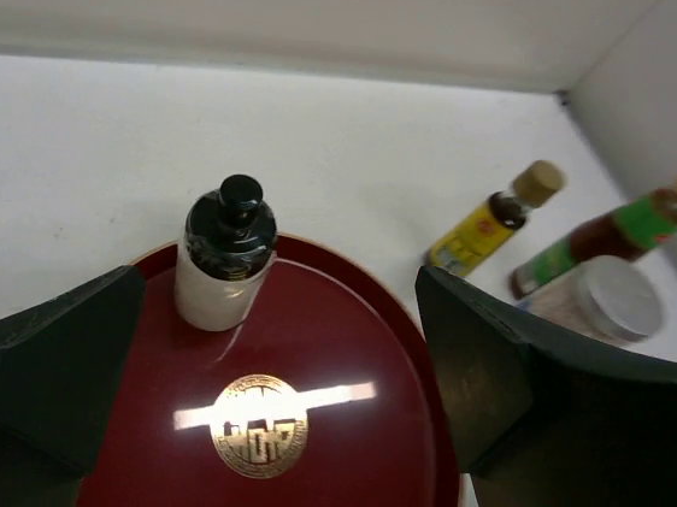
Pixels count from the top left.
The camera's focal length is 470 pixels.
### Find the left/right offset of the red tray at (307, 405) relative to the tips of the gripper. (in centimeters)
right by 1.6

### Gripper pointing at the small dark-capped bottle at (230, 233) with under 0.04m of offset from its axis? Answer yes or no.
no

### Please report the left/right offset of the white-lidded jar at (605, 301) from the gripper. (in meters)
right by 0.205

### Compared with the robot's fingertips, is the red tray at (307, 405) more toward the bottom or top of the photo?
bottom

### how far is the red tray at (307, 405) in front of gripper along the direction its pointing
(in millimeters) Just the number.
38

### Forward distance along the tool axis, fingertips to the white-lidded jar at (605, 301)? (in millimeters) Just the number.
69

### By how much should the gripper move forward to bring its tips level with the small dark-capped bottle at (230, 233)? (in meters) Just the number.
0.092

